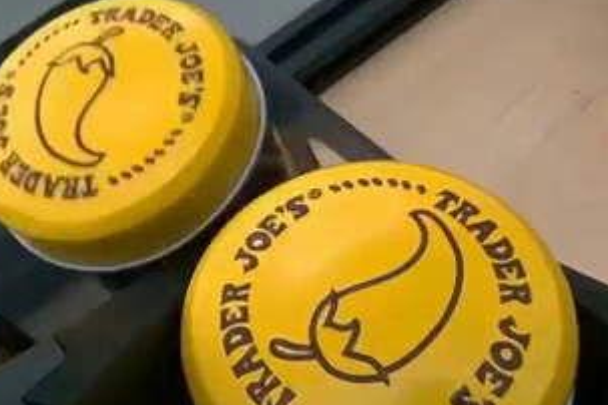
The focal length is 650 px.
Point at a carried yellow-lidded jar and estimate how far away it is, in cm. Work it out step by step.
Position in the image: (382, 313)
Endpoints: (183, 346), (576, 346)
Apparent span = 576 - 183 = 393 px
Physical span ≈ 4.5 cm
Distance = focal length · physical span / apparent span = 650 · 4.5 / 393 = 7.4 cm
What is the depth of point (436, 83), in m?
0.224
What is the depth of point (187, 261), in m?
0.102
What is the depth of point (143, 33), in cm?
10.9
